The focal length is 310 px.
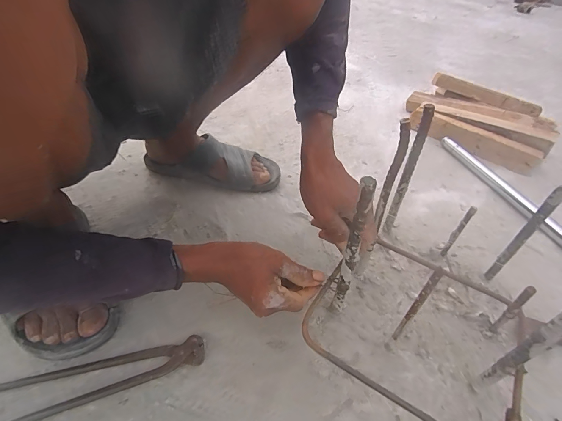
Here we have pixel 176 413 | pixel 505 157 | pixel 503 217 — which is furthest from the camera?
pixel 505 157

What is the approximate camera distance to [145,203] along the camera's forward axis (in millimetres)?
598

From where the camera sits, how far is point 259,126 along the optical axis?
81.2cm

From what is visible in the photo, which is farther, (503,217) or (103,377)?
(503,217)

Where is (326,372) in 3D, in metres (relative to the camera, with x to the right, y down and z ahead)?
(0.057, 0.200, 0.368)

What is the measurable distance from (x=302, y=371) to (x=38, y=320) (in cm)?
32.1

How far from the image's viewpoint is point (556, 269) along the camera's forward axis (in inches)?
20.11

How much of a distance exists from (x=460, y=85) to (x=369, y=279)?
0.714 metres

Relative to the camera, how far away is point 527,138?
0.725 m

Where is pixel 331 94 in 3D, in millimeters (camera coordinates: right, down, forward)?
(61, -136, 360)

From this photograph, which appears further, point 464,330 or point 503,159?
point 503,159

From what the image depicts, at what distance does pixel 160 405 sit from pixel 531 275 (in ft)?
2.020

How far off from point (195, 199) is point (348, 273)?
363 mm

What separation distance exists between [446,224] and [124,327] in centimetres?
56.6

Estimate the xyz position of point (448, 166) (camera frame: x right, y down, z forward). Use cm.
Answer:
(41.3, -10.7, 72.9)

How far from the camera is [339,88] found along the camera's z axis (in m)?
0.368

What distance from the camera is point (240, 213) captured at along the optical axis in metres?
0.565

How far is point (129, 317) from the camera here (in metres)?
0.403

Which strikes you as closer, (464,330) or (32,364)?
(32,364)

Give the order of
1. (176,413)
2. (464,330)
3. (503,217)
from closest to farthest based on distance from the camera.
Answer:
(176,413), (464,330), (503,217)

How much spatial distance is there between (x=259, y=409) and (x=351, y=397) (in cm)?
10.7

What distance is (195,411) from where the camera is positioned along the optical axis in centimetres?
34.3

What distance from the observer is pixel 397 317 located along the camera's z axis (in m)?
0.421
